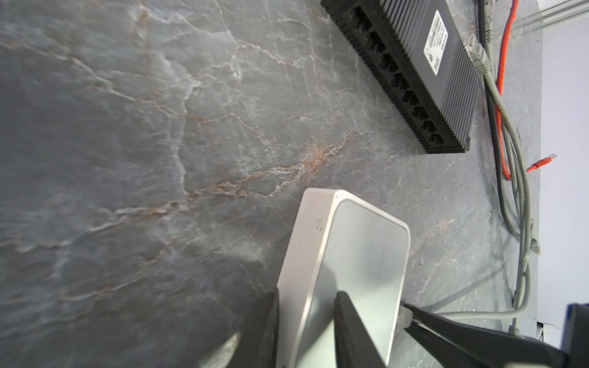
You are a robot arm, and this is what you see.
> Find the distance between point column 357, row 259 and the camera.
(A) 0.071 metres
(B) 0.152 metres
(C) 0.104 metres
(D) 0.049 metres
(C)
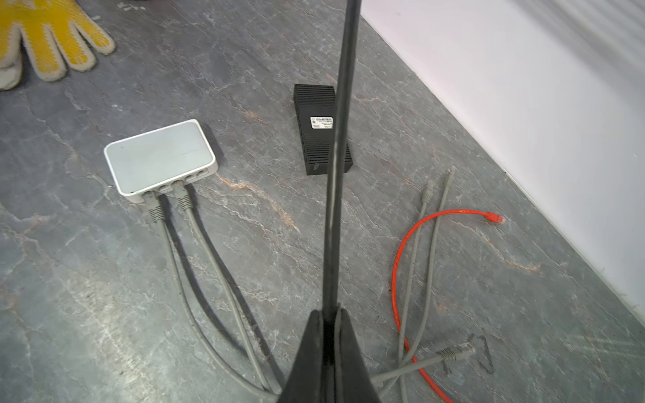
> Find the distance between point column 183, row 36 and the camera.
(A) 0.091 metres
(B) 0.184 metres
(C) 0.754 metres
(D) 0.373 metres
(D)
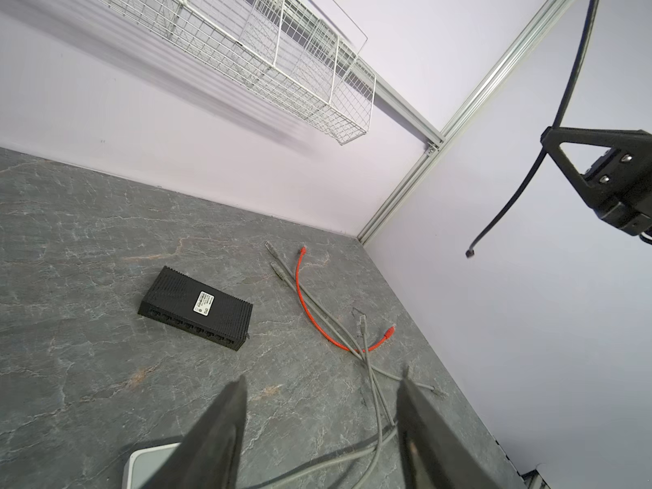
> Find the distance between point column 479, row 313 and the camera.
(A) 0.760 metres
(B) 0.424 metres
(A)
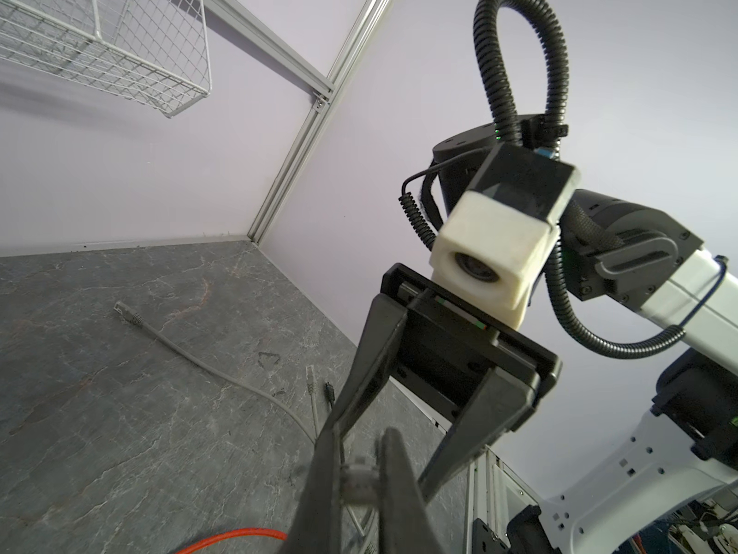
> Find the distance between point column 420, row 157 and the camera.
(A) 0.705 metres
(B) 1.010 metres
(A)
